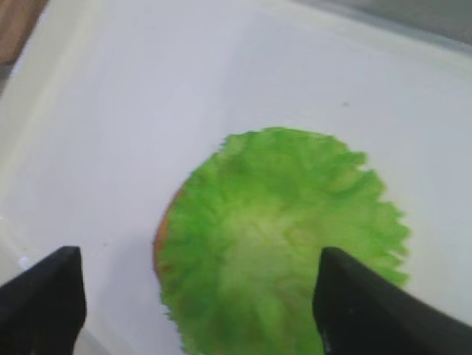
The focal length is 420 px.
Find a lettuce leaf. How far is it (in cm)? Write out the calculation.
Location: (281, 253)
Opposite edges: (184, 350), (366, 156)
Apparent size = √((366 − 184)² + (350 − 156)²) = 266 px
Physical size ≈ 12.4 cm
Distance = focal length × physical size / apparent size = 420 × 12.4 / 266 = 19.6 cm
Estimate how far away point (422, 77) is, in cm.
18.9
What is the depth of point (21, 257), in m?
0.297
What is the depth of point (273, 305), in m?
0.185
